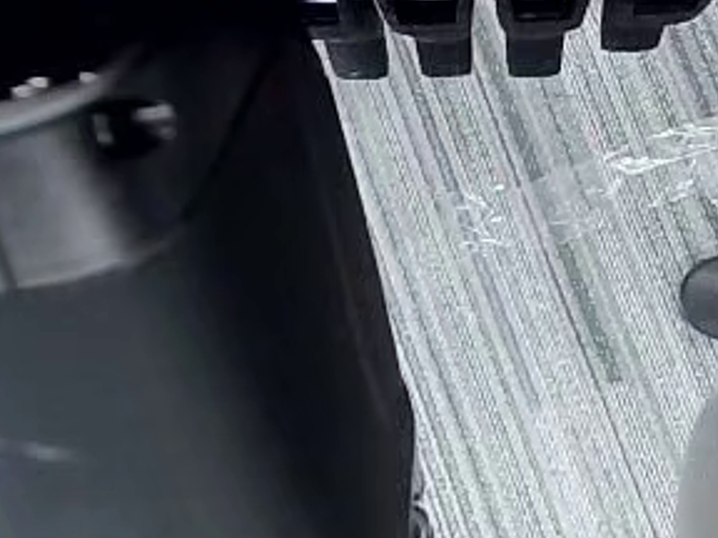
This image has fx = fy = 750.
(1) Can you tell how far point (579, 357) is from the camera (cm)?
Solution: 60.0 centimetres.
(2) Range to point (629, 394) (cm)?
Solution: 58.6 centimetres.
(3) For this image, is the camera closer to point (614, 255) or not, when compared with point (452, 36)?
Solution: No.
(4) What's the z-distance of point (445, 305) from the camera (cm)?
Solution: 64.5 centimetres.
